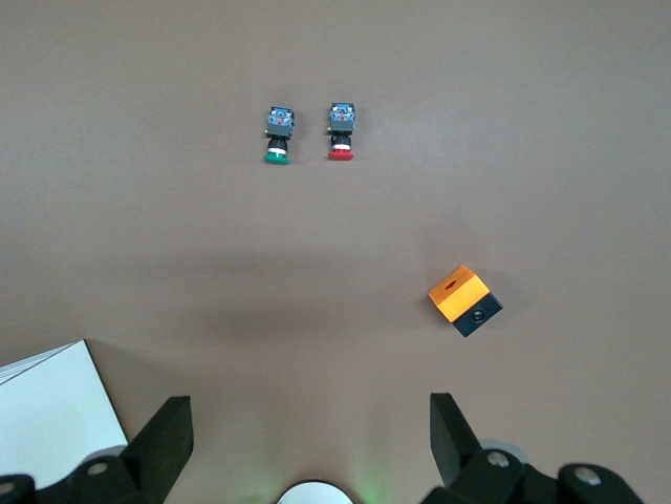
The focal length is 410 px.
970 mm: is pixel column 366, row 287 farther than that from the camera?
nope
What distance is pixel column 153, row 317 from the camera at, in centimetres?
roughly 68.1 cm
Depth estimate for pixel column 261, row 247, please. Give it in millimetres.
roughly 655 mm
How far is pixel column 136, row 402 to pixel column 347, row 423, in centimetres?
roughly 37.1 cm
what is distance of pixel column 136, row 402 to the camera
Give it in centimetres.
roughly 70.7 cm
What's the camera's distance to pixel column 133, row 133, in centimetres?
roughly 63.4 cm
